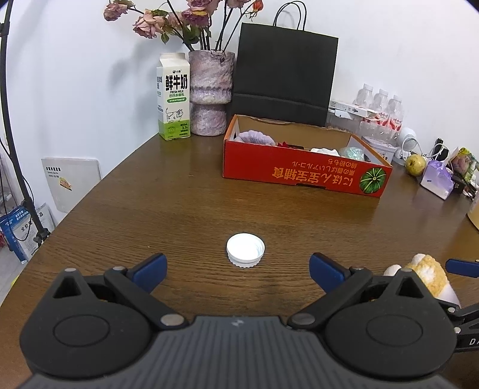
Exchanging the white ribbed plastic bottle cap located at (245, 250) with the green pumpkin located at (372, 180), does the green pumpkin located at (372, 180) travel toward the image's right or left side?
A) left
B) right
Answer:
A
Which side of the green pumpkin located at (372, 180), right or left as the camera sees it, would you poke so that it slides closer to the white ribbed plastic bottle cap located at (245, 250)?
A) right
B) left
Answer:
A
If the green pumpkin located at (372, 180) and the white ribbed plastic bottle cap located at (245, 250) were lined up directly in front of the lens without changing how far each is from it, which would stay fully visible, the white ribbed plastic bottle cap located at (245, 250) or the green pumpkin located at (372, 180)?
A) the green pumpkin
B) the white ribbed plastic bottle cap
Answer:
B
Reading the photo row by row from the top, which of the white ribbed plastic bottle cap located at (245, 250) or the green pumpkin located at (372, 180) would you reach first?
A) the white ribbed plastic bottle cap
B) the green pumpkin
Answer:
B
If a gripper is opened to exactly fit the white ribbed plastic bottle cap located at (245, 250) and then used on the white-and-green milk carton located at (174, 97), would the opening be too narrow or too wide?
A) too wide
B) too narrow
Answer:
B
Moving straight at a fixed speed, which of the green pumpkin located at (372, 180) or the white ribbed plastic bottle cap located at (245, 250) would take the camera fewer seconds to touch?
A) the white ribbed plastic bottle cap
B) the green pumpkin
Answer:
A
